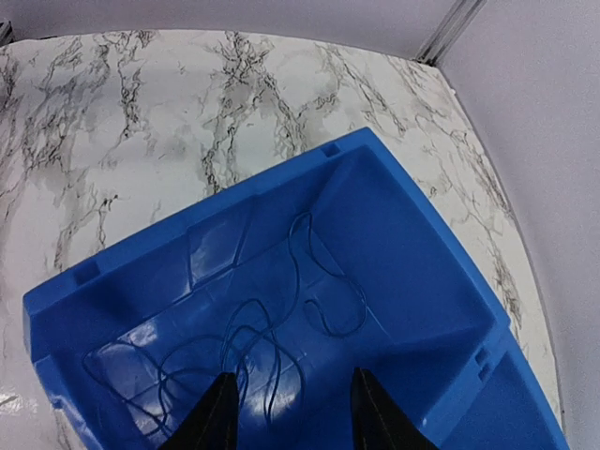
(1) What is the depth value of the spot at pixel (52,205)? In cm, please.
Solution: approx. 22.0 cm
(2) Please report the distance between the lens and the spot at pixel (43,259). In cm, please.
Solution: approx. 20.2 cm
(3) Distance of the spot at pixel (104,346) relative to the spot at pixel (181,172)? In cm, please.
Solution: approx. 15.7 cm
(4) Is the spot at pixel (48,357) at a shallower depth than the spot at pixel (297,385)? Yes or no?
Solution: yes
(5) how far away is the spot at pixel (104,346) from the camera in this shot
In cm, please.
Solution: approx. 18.6 cm
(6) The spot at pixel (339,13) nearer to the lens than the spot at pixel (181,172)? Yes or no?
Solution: no
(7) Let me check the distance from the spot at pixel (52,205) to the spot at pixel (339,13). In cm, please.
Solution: approx. 47.7 cm
